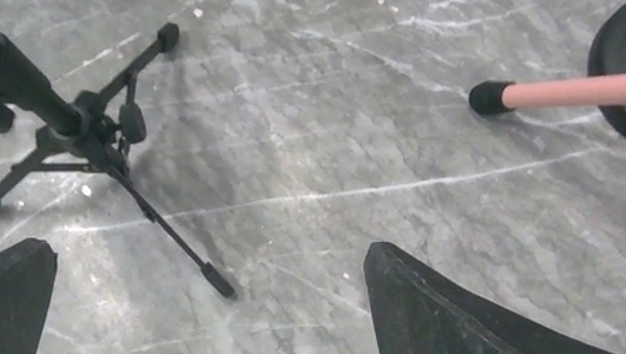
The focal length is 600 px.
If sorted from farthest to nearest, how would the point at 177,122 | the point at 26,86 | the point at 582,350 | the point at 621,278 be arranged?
the point at 177,122 → the point at 621,278 → the point at 26,86 → the point at 582,350

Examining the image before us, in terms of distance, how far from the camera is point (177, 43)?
40.0cm

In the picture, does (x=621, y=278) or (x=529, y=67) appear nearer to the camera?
(x=621, y=278)

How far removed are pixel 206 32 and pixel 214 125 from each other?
0.068m

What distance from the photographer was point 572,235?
0.355 meters

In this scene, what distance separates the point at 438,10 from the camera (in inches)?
15.69

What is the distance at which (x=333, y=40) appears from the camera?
39.6cm

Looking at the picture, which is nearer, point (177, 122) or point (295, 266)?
point (295, 266)

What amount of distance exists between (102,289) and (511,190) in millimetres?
249

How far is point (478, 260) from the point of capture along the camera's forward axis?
352 mm

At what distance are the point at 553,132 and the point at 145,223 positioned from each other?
0.249 metres

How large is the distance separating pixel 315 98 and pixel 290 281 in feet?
0.380

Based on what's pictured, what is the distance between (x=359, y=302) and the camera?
1.140 ft

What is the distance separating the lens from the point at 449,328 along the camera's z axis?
3.81 inches

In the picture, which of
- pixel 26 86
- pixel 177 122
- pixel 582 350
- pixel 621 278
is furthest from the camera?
pixel 177 122

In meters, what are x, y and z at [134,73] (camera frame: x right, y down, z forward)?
(-0.107, -0.061, 0.347)

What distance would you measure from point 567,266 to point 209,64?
0.806 ft

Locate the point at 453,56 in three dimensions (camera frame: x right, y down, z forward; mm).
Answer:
(85, -75, 389)

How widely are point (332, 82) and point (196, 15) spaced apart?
10.6 centimetres

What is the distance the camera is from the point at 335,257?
35.5cm

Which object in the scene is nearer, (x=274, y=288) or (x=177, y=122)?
(x=274, y=288)

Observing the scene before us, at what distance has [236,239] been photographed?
360mm

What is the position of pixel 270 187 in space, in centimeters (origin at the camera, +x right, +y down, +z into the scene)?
(-2.8, 0.6, 36.9)
